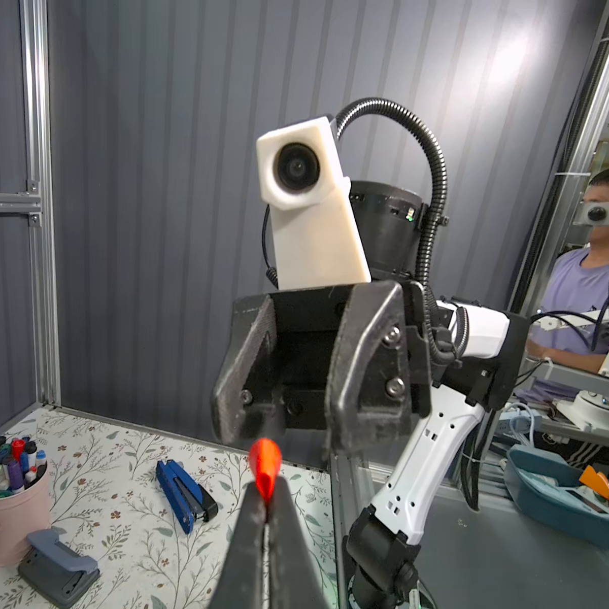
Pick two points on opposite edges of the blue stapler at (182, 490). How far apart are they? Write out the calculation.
Actual span ≈ 12.9 cm
Opposite edges: (163, 461), (200, 517)
Span in the image = √((200 − 163)² + (517 − 461)²) = 67 px
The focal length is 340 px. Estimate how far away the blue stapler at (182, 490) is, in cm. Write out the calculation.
Depth = focal length × actual span ÷ span in the image = 340 × 12.9 ÷ 67 = 65.5 cm
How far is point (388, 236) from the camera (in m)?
0.213
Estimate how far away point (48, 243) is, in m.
0.784
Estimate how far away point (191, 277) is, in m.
0.761
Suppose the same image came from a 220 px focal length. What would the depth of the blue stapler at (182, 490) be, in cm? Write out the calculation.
Depth = focal length × actual span ÷ span in the image = 220 × 12.9 ÷ 67 = 42.4 cm
